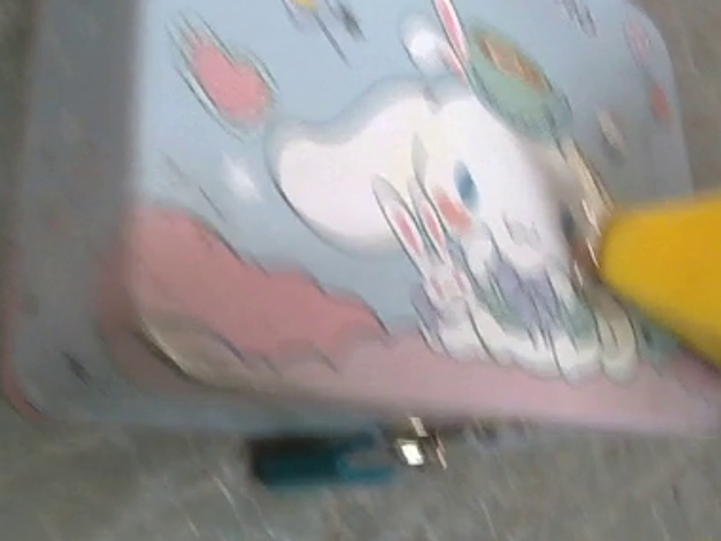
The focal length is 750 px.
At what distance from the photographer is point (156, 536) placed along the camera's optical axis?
167 millimetres

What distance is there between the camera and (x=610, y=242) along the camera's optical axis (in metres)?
0.168

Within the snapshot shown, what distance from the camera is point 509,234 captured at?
0.526 ft

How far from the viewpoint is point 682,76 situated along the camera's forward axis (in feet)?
1.460

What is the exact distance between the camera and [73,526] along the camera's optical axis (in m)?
0.156

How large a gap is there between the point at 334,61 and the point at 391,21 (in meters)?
0.021

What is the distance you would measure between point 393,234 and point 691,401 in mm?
104

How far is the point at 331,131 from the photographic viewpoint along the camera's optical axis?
0.436 ft

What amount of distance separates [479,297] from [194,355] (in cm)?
6.5

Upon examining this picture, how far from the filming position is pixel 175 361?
102 millimetres

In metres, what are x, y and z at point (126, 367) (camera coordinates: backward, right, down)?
(-0.107, -0.034, 0.014)

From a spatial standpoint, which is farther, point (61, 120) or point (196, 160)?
point (61, 120)

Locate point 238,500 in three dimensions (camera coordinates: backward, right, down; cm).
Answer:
(-18.3, -3.1, 5.8)

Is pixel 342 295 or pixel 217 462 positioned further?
pixel 217 462

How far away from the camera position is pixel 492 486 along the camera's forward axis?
0.803 feet

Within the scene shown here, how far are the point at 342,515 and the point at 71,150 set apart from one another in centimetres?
12.3

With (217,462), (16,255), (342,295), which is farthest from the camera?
(217,462)

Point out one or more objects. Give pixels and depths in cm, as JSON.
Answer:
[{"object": "pale blue cartoon-print tin", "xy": [295, 143], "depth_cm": 12.7}, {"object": "padlock", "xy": [336, 462], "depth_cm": 18.3}]
